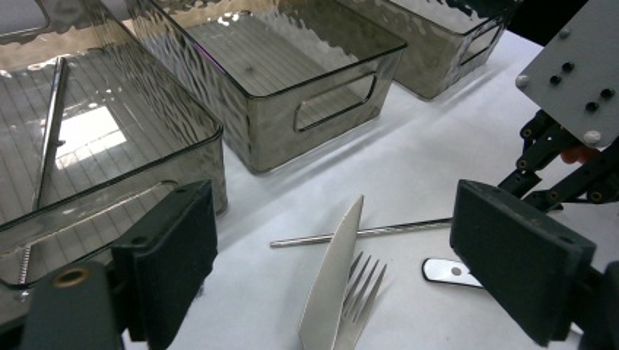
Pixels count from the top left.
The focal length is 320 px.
The 3D distance between the surface at (272,271) and the surface at (273,207) comes to 5.0 centimeters.
Judging by eye, the surface at (497,57) is 43.2 centimeters from the camera.
Along the camera's viewing axis, the surface at (260,334) is 18.0 centimeters out.
